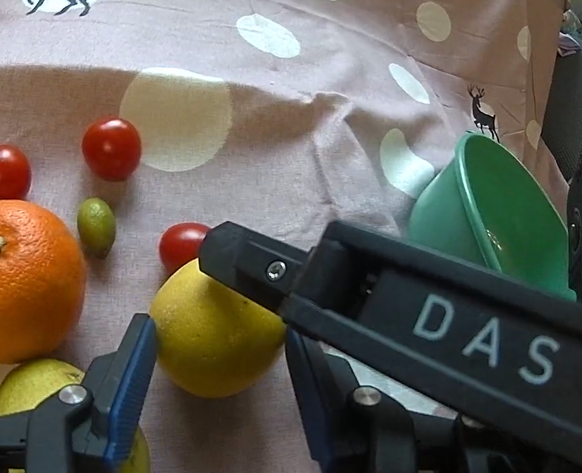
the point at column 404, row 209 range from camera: 10 in
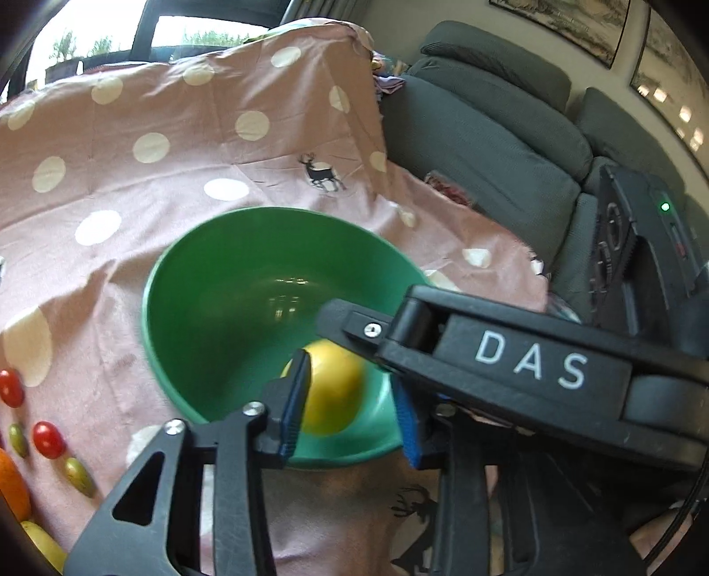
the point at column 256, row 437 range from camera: 3 in
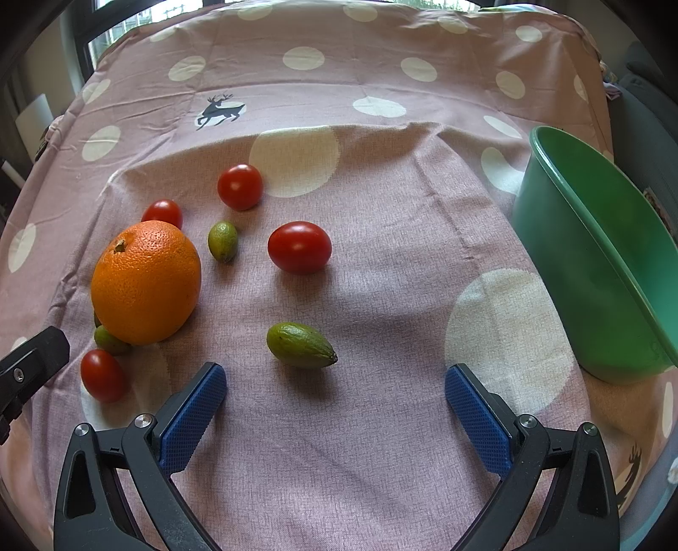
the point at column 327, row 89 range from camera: 11 in
